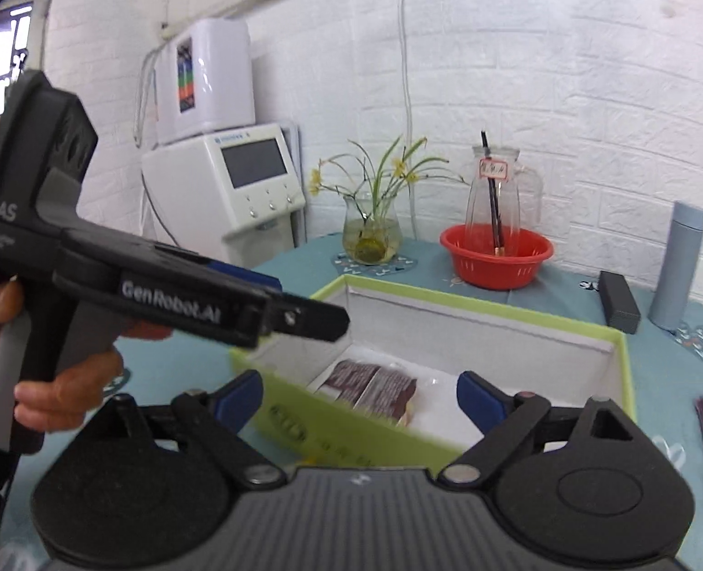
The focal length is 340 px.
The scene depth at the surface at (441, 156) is 60 cm.
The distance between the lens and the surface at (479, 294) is 48 cm.
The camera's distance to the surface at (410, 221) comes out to 70 cm.
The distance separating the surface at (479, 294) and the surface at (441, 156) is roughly 29 cm.
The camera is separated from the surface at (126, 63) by 72 cm.
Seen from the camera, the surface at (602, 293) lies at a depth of 42 cm.
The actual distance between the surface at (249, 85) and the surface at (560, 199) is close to 71 cm.
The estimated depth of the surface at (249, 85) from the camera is 68 cm.
